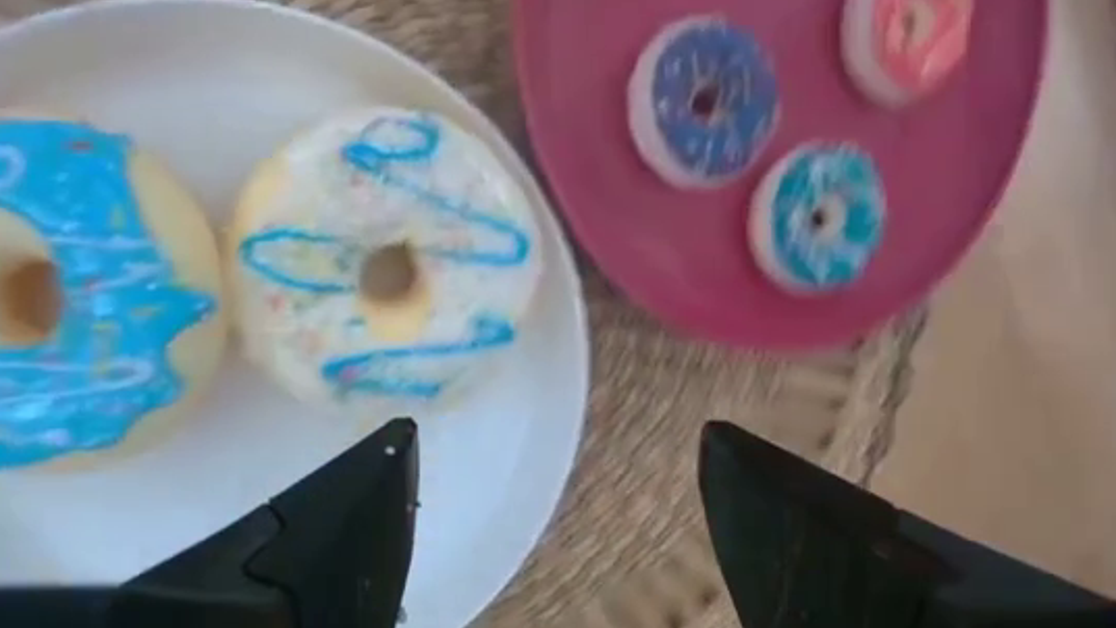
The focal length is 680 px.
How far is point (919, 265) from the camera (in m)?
0.238
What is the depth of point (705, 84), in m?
0.203
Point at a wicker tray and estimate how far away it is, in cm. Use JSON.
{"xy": [651, 547], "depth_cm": 25.2}
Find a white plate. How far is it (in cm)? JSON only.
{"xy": [537, 391], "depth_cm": 20.8}
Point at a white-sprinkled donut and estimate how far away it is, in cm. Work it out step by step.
Pixel: (385, 256)
Endpoints: (231, 257), (541, 257)
Span in pixels = 541 - 231 = 310 px
Actual span ≈ 7.7 cm
Distance = focal length * actual span / span in pixels = 680 * 7.7 / 310 = 16.9 cm
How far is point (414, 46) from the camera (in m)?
0.193
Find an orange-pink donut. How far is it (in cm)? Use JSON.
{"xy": [907, 25], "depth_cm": 22.4}
